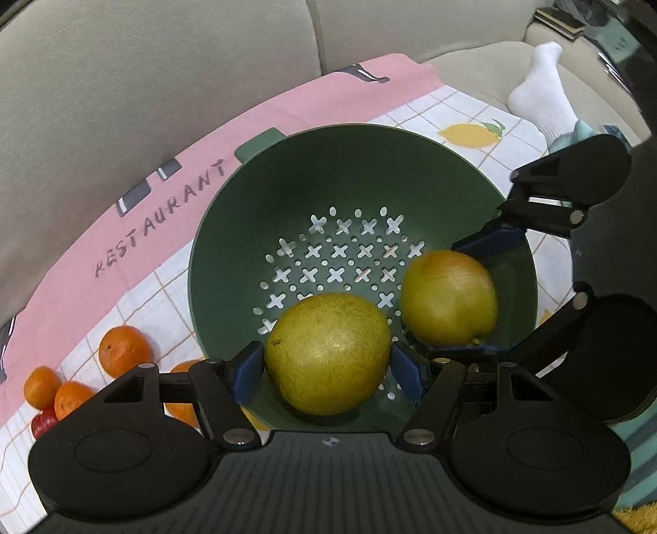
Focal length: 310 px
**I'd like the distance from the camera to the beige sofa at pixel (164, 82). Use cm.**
23.5 cm.

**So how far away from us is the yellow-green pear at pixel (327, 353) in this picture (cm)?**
12.2 cm.

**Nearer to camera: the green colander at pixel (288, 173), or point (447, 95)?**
The green colander at pixel (288, 173).

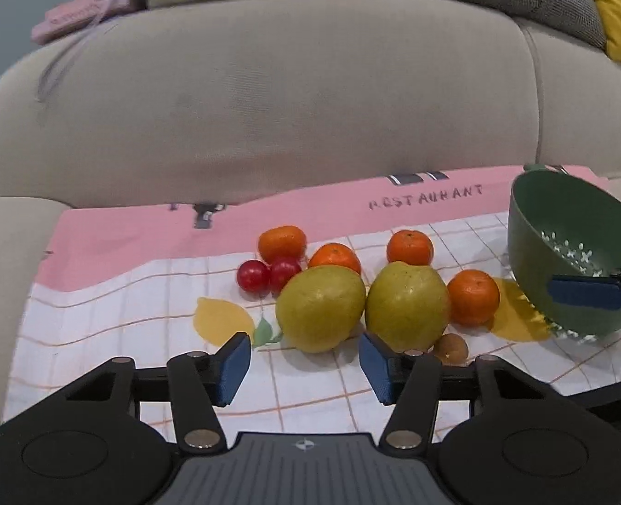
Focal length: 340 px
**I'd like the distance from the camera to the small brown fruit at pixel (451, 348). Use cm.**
23.0 cm.

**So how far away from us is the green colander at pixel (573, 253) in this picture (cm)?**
32.1 cm.

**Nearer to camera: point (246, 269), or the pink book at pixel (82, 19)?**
Point (246, 269).

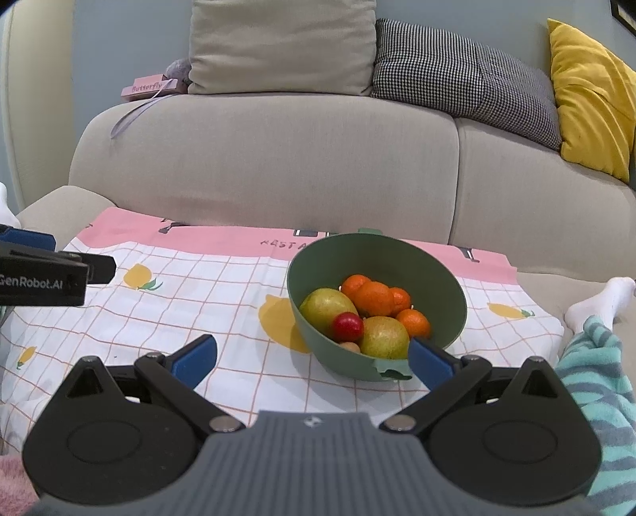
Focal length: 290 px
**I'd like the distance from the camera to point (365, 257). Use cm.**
39.0 cm.

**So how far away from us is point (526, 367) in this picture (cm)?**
7.1 cm.

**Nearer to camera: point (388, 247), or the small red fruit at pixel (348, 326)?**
The small red fruit at pixel (348, 326).

